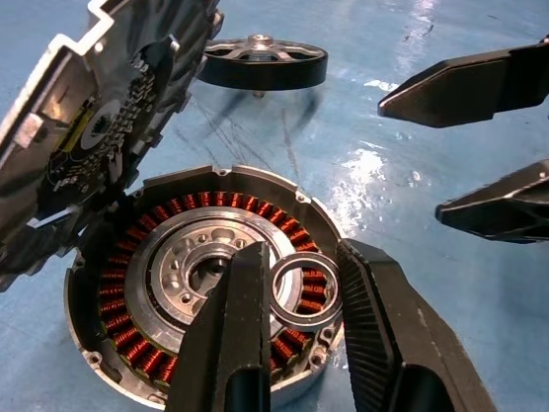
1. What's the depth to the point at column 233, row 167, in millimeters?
161 mm.
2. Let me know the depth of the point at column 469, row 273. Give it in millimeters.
176 mm.
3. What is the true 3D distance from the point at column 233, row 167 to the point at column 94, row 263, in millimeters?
64 mm.
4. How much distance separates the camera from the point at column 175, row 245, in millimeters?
139 mm.
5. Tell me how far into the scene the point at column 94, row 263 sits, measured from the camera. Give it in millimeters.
132 mm.
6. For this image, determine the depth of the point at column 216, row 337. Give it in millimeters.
68 mm.
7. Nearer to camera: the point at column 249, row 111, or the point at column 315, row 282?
The point at column 315, row 282.
